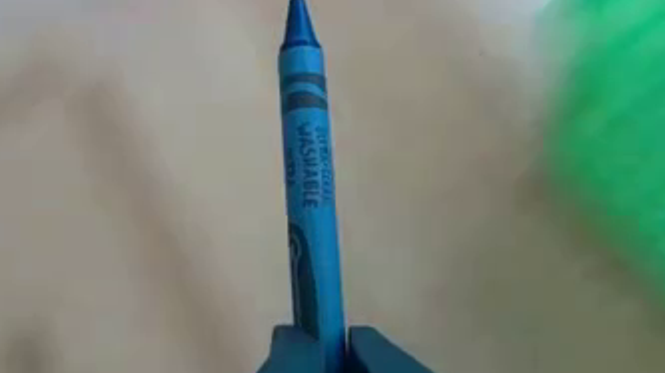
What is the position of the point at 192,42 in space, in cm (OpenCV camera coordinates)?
(-4.1, -4.1, 19.0)

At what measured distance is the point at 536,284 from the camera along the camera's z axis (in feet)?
0.531

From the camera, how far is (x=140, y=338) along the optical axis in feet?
0.498

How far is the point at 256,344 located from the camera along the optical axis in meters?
0.152

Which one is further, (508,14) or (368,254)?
(508,14)

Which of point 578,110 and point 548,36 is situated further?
point 548,36

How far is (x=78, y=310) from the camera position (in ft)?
0.505

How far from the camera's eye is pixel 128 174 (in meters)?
0.171

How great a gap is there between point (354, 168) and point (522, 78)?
0.055m

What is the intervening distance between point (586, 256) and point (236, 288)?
87 mm

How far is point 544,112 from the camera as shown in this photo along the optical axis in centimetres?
18.4

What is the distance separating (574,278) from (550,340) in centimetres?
1.7

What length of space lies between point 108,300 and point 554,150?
11.5 cm

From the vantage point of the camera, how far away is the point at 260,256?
0.162 m

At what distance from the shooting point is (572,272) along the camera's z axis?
164 mm

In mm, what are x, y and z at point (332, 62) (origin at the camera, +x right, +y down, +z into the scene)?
(0, -34, 189)

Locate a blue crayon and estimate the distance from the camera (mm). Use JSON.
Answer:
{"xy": [308, 158], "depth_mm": 107}
